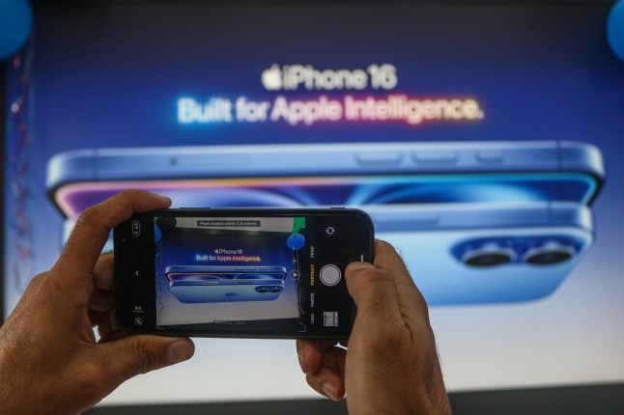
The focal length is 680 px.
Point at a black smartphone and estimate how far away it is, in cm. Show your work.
Location: (239, 270)
Opposite edges: (115, 276), (372, 259)
Span in the image = √((372 - 115)² + (276 - 259)²) = 258 px
True span ≈ 14.6 cm
Depth = focal length · true span / span in the image = 680 · 14.6 / 258 = 38.5 cm
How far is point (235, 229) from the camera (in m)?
0.388
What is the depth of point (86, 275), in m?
0.362
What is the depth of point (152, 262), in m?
0.390
